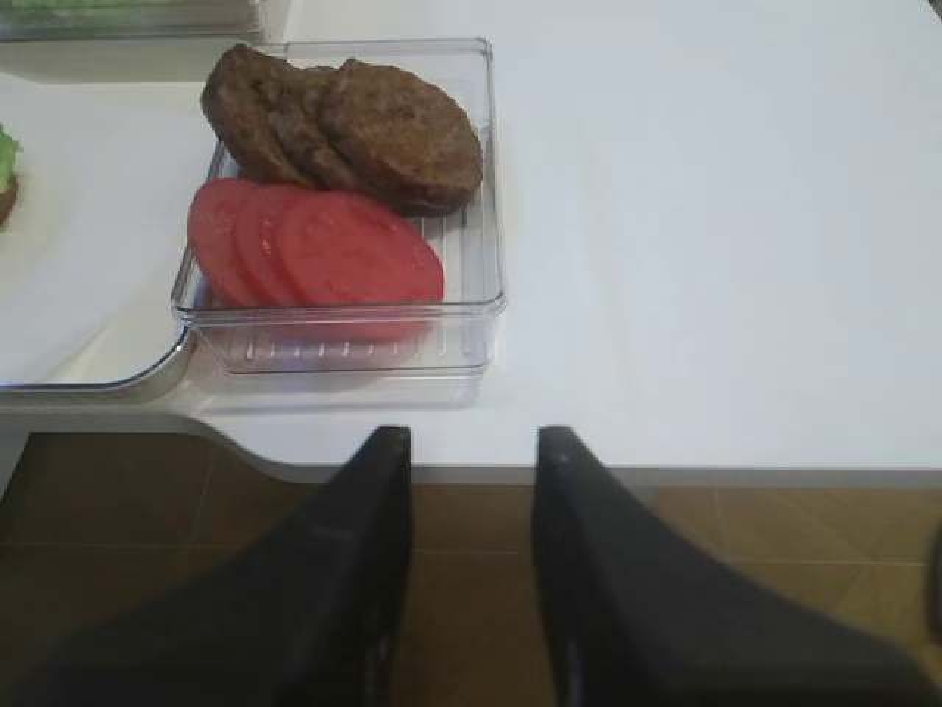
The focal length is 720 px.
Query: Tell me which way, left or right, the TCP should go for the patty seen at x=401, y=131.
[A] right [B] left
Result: [B]
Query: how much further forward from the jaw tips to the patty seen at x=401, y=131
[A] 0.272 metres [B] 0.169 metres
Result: [A]
